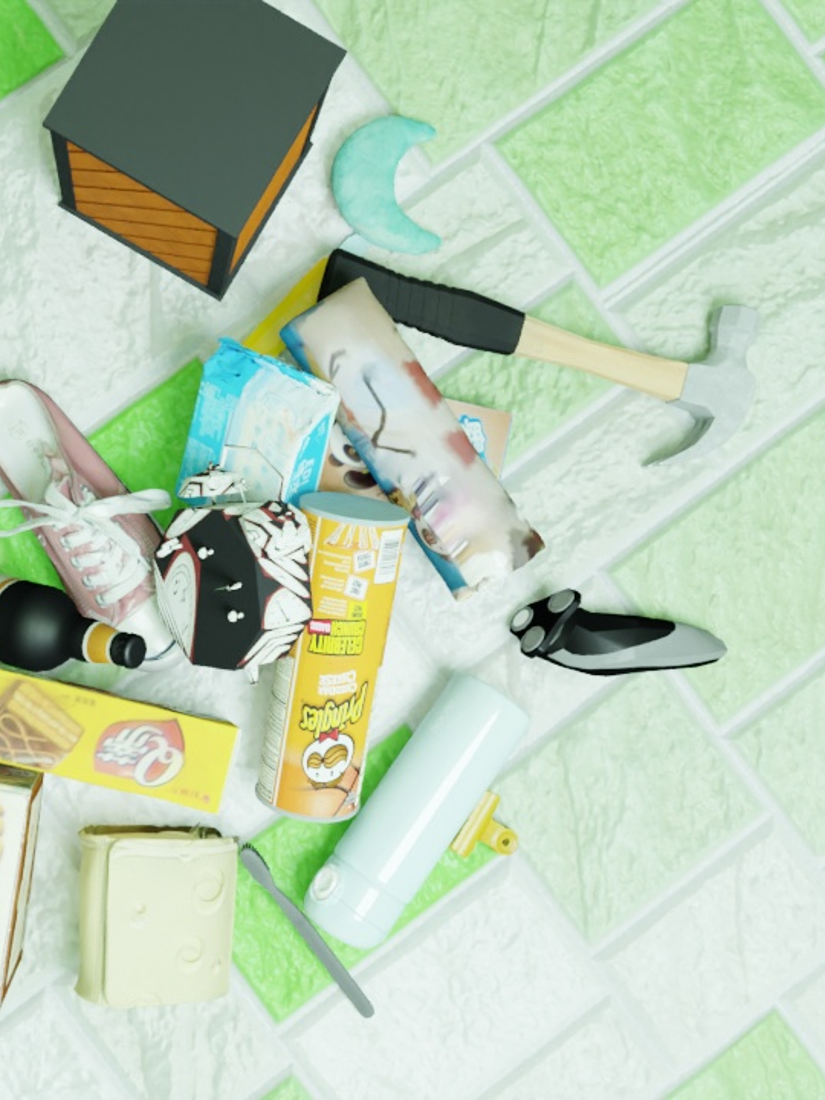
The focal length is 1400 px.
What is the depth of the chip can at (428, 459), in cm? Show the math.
Opposite edges: (318, 302), (503, 577)
True size parallel to the image plane ~ 22.9 cm
Size in the image = sqrt((503 - 318)**2 + (577 - 302)**2) = 331 px
Distance from the camera = focal length * true size / size in the image = 1400 * 22.9 / 331 = 96.9 cm
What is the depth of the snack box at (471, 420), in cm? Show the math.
Opposite edges: (322, 466), (509, 431)
True size parallel to the image plane ~ 13.9 cm
Size in the image = sqrt((509 - 322)**2 + (466 - 431)**2) = 190 px
Distance from the camera = focal length * true size / size in the image = 1400 * 13.9 / 190 = 102.4 cm
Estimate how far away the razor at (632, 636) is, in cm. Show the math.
Opposite edges: (519, 610), (705, 665)
True size parallel to the image plane ~ 14.1 cm
Size in the image = sqrt((705 - 519)**2 + (665 - 610)**2) = 194 px
Distance from the camera = focal length * true size / size in the image = 1400 * 14.1 / 194 = 101.8 cm
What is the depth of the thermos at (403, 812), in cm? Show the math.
Opposite edges: (498, 689), (328, 936)
True size parallel to the image plane ~ 21.3 cm
Size in the image = sqrt((498 - 328)**2 + (936 - 689)**2) = 300 px
Distance from the camera = focal length * true size / size in the image = 1400 * 21.3 / 300 = 99.4 cm
